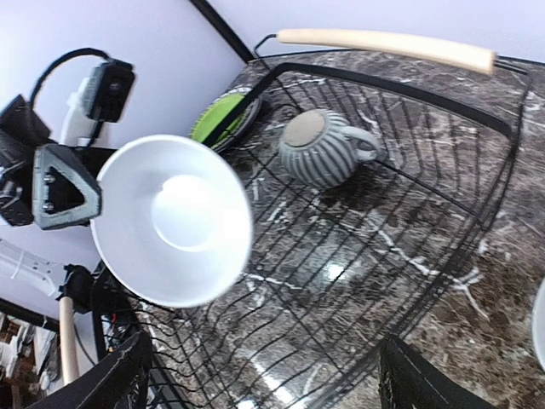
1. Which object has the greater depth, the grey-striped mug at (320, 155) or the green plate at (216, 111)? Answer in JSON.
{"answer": "green plate"}
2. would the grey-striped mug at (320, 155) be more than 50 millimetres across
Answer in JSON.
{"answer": true}
